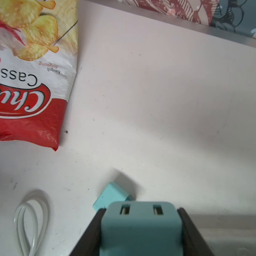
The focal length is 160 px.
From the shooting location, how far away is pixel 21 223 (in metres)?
0.247

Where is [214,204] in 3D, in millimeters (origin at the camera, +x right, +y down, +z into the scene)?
(126, 105, 216)

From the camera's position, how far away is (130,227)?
0.241 feet

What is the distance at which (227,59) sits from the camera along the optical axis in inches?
10.52

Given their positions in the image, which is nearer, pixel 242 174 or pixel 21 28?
pixel 242 174

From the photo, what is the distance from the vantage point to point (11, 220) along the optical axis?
0.251m

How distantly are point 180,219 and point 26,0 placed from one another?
0.342 metres

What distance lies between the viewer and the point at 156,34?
300mm

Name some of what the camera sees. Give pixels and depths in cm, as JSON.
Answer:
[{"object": "plug", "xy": [140, 235], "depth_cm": 7.2}]

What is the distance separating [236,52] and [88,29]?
29.0 centimetres

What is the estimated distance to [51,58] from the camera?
276mm

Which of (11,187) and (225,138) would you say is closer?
(225,138)

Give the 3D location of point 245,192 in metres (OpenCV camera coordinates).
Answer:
(0.173, 0.089, 0.214)

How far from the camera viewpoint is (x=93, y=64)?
0.301 metres

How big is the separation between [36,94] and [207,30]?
345 millimetres

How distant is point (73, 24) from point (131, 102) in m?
0.160

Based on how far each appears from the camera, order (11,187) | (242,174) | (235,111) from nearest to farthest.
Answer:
(242,174) < (235,111) < (11,187)

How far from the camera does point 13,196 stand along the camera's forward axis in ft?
0.852
